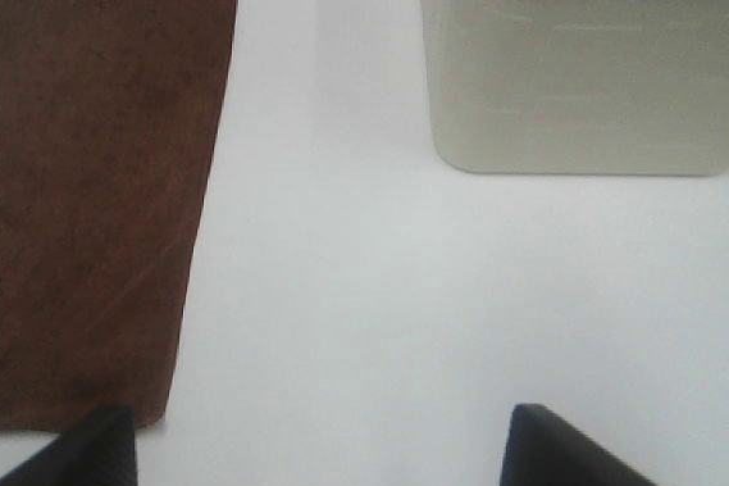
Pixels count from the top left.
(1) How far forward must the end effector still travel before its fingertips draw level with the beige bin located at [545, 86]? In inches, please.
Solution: 11.6
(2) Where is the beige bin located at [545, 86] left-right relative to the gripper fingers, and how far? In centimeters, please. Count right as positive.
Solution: 14.0
